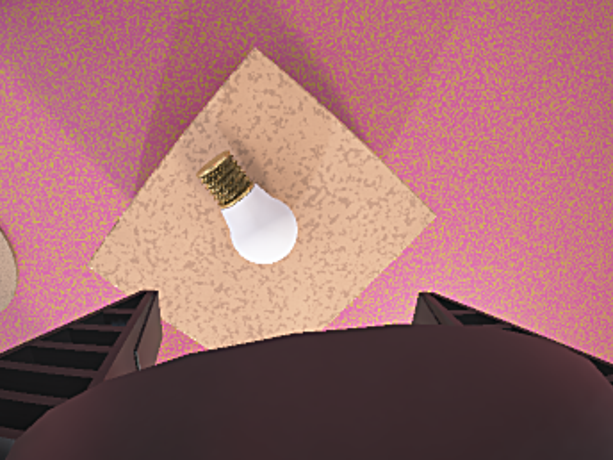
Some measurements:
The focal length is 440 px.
Checking: how far is the bulb at (250, 211) from my camera right now? Report lengths in cm. Round it.
Its depth is about 17 cm.
Could you estimate how far the box at (293, 168) is from the camera? Report lengths in cm. Round it.
The box at (293, 168) sits about 18 cm away.
What's the camera depth reading for pixel (300, 298)? Report lengths in cm. Round it.
About 21 cm from the camera.
How far from the camera would you say pixel (207, 145) is? Report lengths in cm. Round it.
It's about 18 cm away.
Would you say pixel (202, 252) sits under 30 cm away from the camera? Return a boolean.
true
Estimate depth: pixel (476, 173). Report lengths in cm. Round it.
About 30 cm from the camera.
